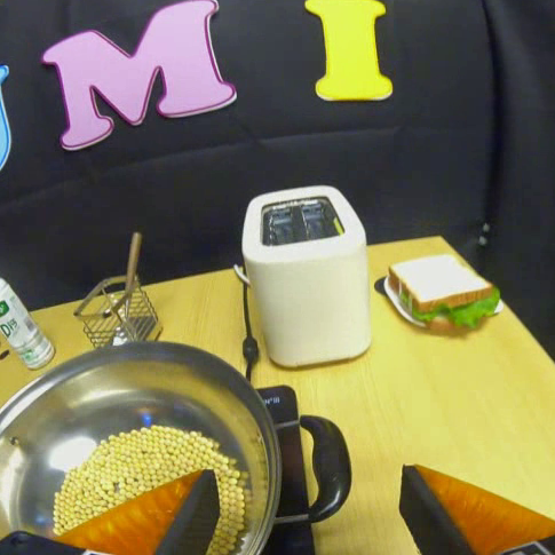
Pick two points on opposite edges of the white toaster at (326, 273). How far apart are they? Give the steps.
Physical size ≈ 12.0 cm
Endpoints: (249, 284), (369, 268)
Size in pixels = √((369 - 249)² + (284 - 268)²) = 121 px
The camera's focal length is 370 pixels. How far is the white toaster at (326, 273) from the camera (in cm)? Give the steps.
Depth = focal length × physical size / size in pixels = 370 × 12.0 / 121 = 36.7 cm
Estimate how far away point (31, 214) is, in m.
0.621
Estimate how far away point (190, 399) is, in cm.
28.5
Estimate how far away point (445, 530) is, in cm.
8.9
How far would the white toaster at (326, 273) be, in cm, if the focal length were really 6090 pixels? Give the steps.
Depth = focal length × physical size / size in pixels = 6090 × 12.0 / 121 = 604.0 cm
